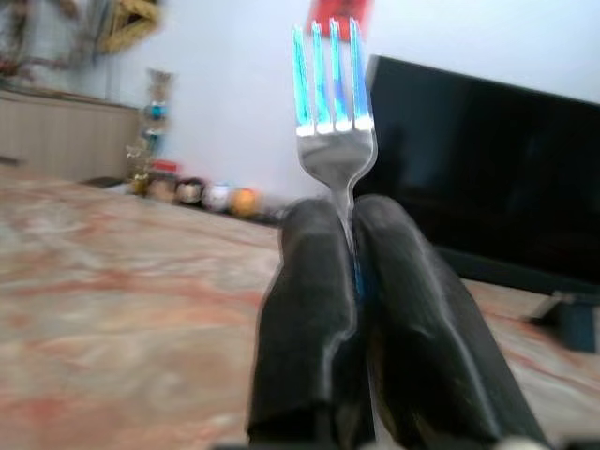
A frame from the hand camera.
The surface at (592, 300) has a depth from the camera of 0.546 m.
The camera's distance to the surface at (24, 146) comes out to 0.990 m.
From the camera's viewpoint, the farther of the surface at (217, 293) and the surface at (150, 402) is the surface at (217, 293).
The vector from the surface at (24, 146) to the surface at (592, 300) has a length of 1.280 m.
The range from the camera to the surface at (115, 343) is 0.349 m.
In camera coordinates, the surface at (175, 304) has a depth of 0.441 m.
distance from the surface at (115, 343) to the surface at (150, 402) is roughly 0.087 m
